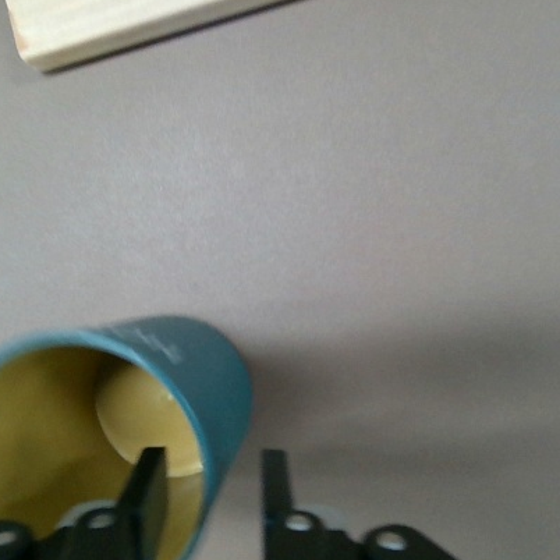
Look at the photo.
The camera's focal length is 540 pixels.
Prompt: Can you tell me the distance from the gripper's fingers to the cup located at (103,429)? Answer in cm.
Response: The fingertips are 9.9 cm from the cup located at (103,429).

